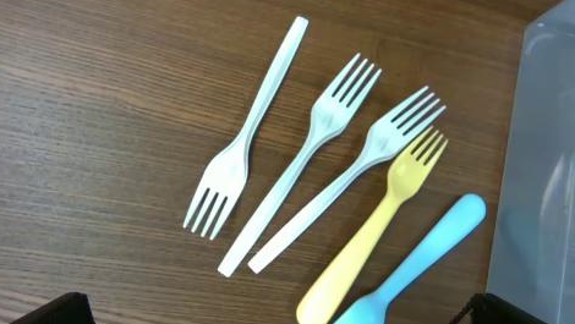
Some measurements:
A string stretched from the yellow fork near [379, 220] to the blue fork near [411, 270] would measure 4.2 centimeters.
The camera's distance to the blue fork near [411, 270] comes out to 26.7 centimeters.
The depth of the yellow fork near [379, 220] is 26.2 centimeters.
As far as I can tell, the point at [306, 124] is 27.4 centimeters from the camera.
